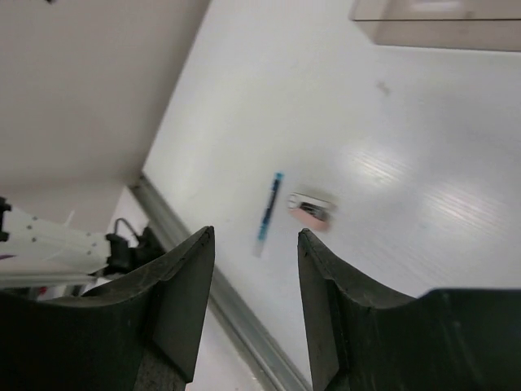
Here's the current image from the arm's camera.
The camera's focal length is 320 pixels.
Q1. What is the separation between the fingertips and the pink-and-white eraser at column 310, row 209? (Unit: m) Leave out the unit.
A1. 0.30

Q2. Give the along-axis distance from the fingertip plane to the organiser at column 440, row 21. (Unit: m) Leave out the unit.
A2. 0.32

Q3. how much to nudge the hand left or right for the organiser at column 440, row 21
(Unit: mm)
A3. right: 211

